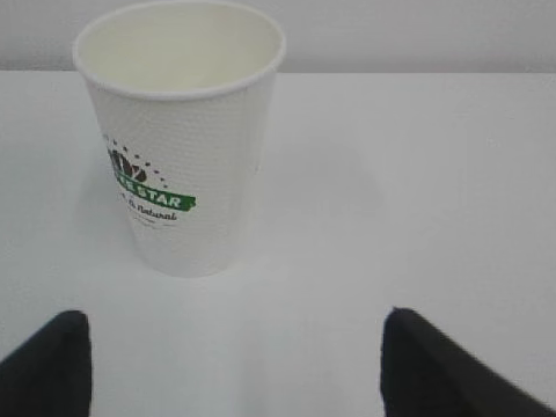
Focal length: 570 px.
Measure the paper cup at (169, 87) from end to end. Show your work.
Actual size ≈ 11.5 cm
Edges: (135, 236), (190, 0)
Apparent size = √((190 − 135)² + (236 − 0)²) = 242 px
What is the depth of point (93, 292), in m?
0.28
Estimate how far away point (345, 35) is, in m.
0.46
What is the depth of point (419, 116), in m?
0.41
